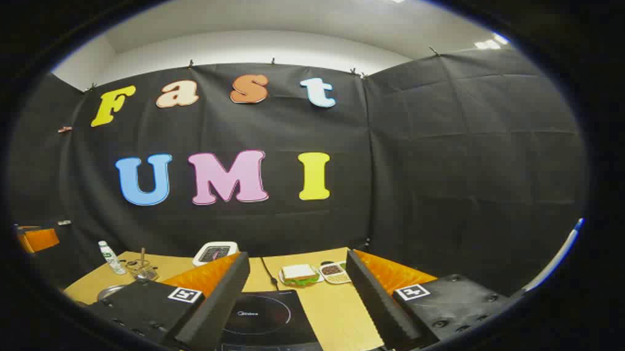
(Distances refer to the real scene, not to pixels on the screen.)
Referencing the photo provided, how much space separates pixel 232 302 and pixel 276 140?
0.960 meters

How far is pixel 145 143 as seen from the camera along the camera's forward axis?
0.675 metres

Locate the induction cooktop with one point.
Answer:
(264, 325)

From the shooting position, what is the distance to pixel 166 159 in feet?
2.559

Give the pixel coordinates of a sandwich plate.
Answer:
(299, 274)

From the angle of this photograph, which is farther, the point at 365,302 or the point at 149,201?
the point at 149,201

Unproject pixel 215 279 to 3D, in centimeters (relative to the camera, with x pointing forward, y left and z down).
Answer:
(8.2, 5.7, 7.0)

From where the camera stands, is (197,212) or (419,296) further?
(197,212)

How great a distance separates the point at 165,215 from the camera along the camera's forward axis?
0.781 metres

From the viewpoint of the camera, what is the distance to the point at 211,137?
887 millimetres

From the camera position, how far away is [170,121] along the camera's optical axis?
2.520 feet

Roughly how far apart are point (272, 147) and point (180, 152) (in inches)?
21.17

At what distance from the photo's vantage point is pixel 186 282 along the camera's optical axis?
0.223 feet

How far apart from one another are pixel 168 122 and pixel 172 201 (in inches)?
20.87

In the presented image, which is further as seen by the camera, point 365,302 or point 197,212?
point 197,212

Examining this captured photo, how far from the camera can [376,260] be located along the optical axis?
11.4 cm

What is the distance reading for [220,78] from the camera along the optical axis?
89.1 cm

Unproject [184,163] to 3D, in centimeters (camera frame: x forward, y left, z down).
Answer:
(85.6, 70.8, -9.2)

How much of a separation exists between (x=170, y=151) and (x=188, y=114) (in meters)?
0.264
